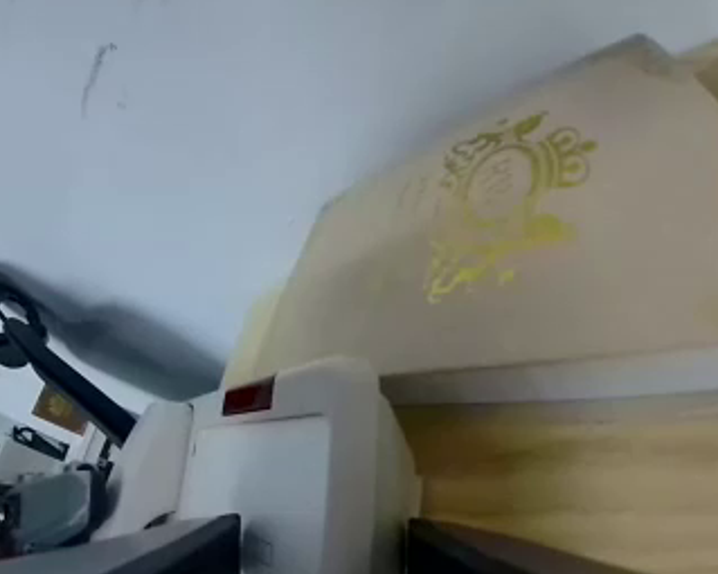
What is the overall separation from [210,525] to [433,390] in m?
0.087

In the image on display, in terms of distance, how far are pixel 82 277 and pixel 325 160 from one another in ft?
1.455

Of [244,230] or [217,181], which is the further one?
[244,230]

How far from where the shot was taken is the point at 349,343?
5.51 inches

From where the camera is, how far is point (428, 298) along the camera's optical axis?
123mm

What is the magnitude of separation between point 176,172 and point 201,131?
0.053 metres

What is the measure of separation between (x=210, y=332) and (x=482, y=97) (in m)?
0.464

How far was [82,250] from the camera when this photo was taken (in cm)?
38.5

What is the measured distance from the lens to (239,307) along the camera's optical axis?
430 mm

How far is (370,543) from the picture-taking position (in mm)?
73

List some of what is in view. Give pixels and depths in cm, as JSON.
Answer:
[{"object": "book", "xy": [584, 241], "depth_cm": 9.1}, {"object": "telephone", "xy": [289, 512], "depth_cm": 7.3}]

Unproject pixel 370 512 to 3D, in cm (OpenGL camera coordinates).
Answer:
(0.4, -5.9, -7.8)

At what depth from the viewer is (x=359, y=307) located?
0.150 metres

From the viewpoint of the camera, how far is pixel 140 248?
36.7 centimetres

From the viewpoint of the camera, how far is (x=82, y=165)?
277 mm

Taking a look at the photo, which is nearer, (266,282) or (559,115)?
(559,115)

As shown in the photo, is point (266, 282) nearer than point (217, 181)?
No

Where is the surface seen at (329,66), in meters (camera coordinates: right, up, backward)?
(-0.016, 0.140, -0.204)
